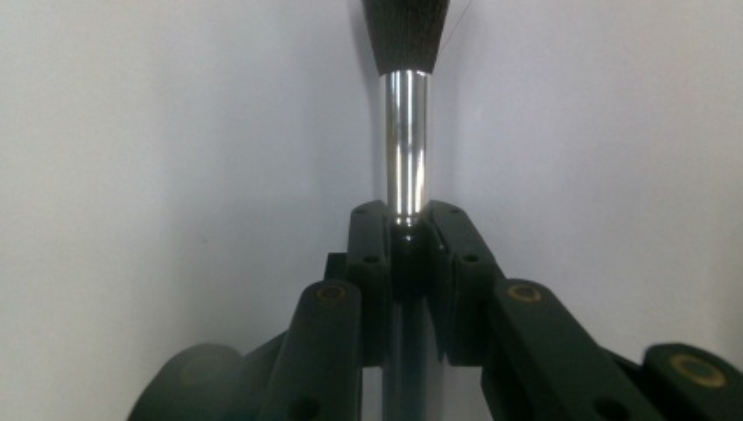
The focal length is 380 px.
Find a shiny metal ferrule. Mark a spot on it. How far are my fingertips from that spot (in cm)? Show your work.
Where the fingertips would meet: pixel (401, 231), depth ≈ 11.2 cm
Shiny metal ferrule: pixel (405, 83), depth ≈ 8.4 cm
Ahead = object depth − fingertip depth = 8.4 − 11.2 = -2.8 cm
Right of the fingertips ≈ -0.1 cm
Down from the fingertips ≈ -3.4 cm
Distance = √(ahead² + right² + down²) = √((-2.8)² + (-0.1)² + (-3.4)²) = 4.4 cm
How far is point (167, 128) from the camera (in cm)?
11.7
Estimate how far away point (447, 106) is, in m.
0.11
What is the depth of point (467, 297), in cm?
7.1
